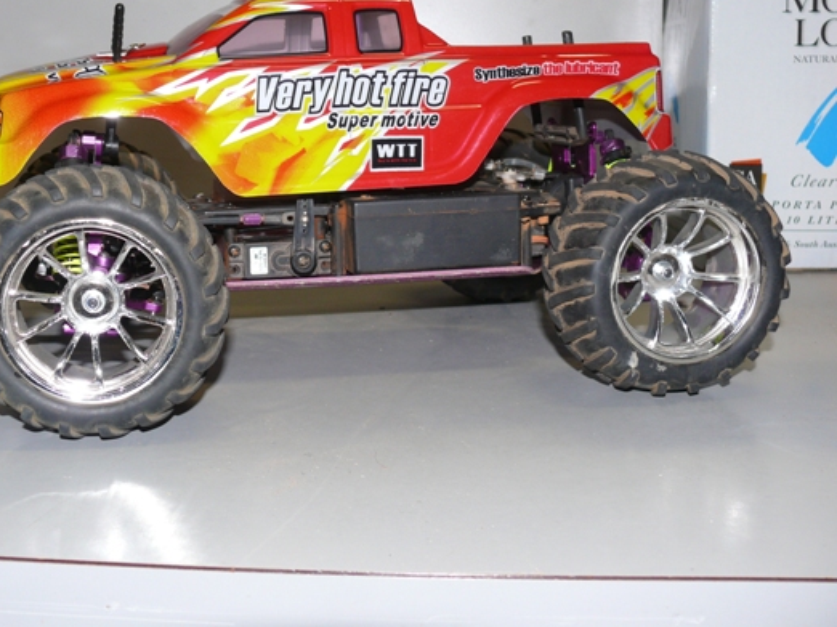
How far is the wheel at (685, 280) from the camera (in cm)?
55.0
